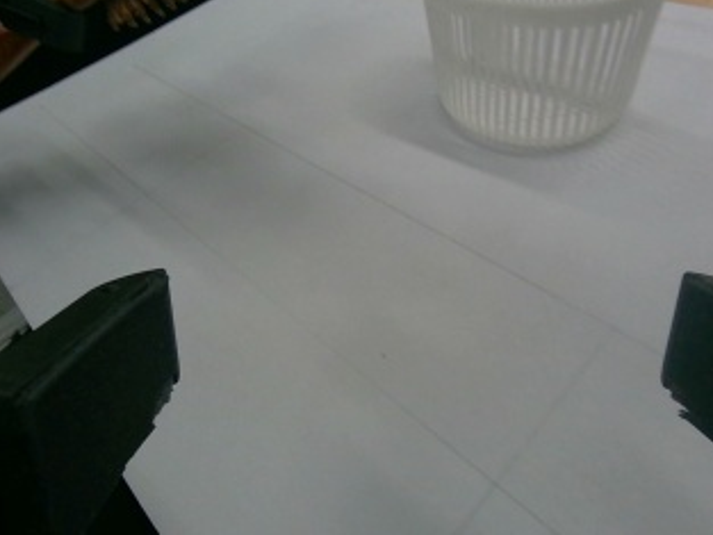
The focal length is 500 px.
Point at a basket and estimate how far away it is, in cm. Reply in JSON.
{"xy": [538, 62], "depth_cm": 26.4}
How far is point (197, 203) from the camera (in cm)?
34.7
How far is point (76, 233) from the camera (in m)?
0.350
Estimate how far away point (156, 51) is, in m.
0.512
